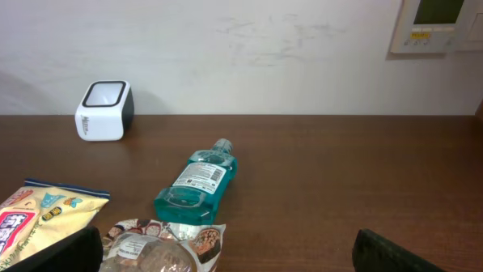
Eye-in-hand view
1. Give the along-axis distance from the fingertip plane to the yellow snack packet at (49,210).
16.7 cm
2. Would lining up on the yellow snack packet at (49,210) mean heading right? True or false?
False
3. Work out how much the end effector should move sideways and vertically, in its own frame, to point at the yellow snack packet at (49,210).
Left by 20.4 cm; down by 12.1 cm
